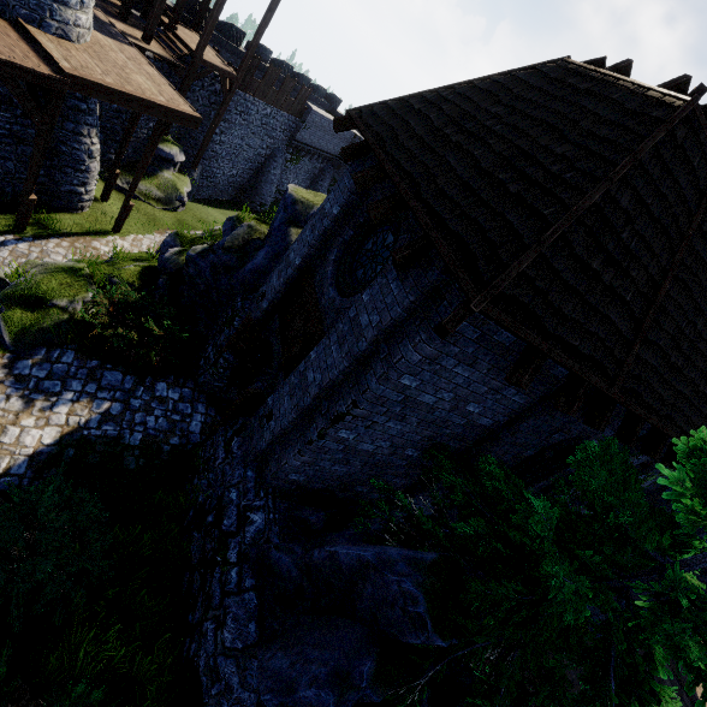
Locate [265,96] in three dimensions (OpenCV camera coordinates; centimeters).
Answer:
(-583, -1692, 2495)

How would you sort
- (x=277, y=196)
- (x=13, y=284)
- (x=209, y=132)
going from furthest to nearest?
(x=277, y=196) → (x=209, y=132) → (x=13, y=284)

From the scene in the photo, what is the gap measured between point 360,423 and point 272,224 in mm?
8263

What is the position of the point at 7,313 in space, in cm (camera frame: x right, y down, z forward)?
(-795, -92, 871)

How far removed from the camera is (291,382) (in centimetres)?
717

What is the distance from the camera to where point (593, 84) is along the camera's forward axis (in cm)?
606

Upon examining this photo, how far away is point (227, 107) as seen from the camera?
927 inches

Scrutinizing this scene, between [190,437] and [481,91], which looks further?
[190,437]

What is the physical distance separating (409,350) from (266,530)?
4105 millimetres

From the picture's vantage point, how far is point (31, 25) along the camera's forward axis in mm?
10864

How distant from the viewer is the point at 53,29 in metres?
11.2

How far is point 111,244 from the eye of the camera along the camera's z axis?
1560 cm

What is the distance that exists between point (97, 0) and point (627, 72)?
21413 millimetres

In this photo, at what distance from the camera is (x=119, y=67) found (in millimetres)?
12934

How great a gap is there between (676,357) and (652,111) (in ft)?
13.3

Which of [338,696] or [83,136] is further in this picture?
[83,136]

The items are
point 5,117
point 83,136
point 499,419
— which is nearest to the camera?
point 499,419

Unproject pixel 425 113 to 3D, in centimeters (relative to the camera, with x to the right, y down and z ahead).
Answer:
(139, -466, 741)

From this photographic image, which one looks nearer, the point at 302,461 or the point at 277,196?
the point at 302,461

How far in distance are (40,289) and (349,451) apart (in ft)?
28.1

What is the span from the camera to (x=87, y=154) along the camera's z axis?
563 inches

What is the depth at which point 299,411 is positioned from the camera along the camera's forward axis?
665 centimetres

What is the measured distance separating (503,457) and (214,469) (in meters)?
5.81
